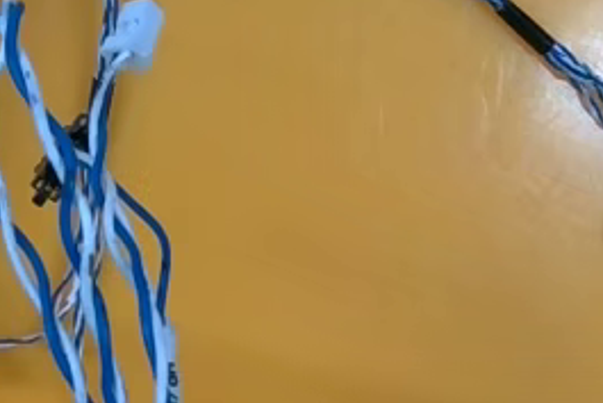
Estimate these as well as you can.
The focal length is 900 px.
* **depth to the white connector at (137, 30) (mm):** 247
* **the white connector at (137, 30)_width (mm):** 12
